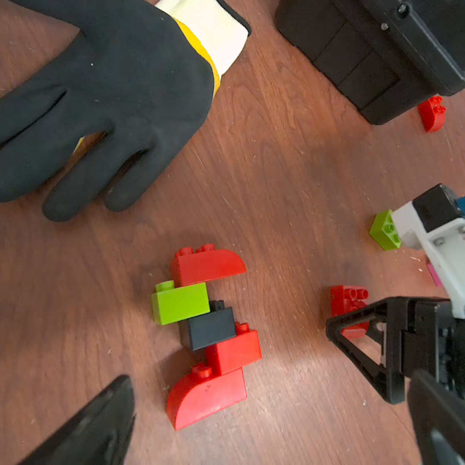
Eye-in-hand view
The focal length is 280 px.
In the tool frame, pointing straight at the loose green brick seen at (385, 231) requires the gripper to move down.
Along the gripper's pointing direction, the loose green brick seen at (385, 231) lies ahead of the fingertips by 21.7 cm.
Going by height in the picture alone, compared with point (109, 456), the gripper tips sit higher.
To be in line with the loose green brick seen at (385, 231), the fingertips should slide 12.7 cm right.
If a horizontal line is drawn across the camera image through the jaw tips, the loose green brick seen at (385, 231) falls above it.
